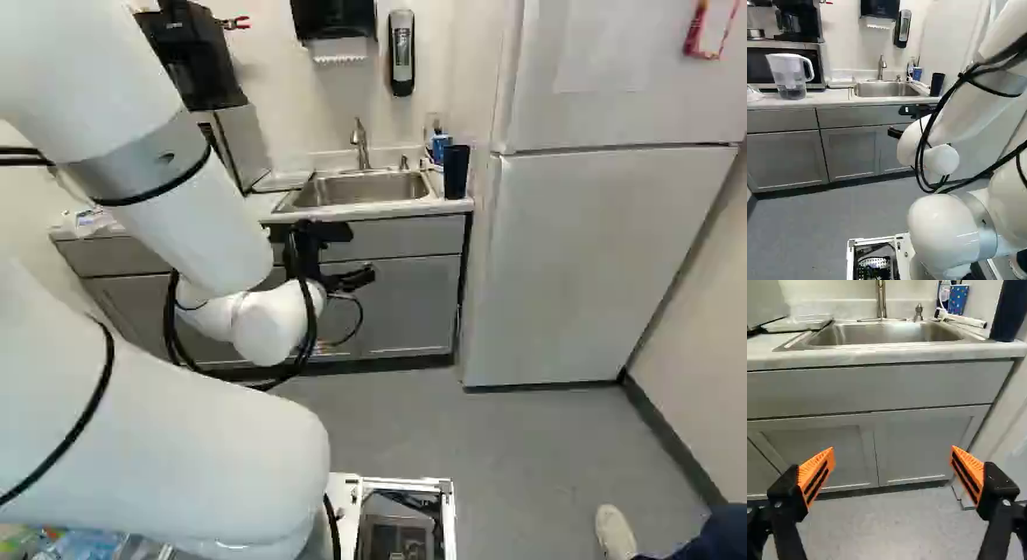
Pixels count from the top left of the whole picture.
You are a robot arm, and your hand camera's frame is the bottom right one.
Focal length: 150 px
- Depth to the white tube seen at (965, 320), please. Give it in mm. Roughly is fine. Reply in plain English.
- The estimated depth of the white tube seen at (965, 320) from the camera is 660 millimetres.
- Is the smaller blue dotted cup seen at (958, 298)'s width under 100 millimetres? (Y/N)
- Y.
